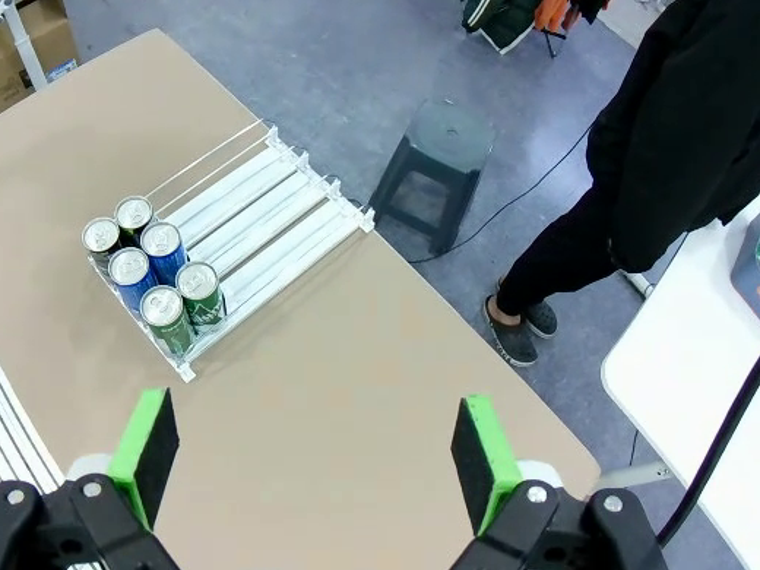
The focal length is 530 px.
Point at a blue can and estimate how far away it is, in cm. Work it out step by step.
Pixel: (129, 268)
Edge pixels: (117, 288), (150, 271)
Size in pixels = sqrt((150 - 117)^2 + (288 - 271)^2) = 37 px
Real size: about 4.6 cm
Distance from the camera = focal length * real size / size in pixels = 530 * 4.6 / 37 = 65.9 cm
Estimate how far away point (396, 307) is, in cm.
77.1
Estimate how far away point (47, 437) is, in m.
0.653
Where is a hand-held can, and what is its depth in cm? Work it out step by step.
Pixel: (162, 304)
Edge pixels: (152, 329), (185, 313)
Size in pixels = sqrt((185 - 152)^2 + (329 - 313)^2) = 37 px
Real size: about 4.4 cm
Distance from the camera = focal length * real size / size in pixels = 530 * 4.4 / 37 = 63.0 cm
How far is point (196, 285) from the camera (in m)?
0.619
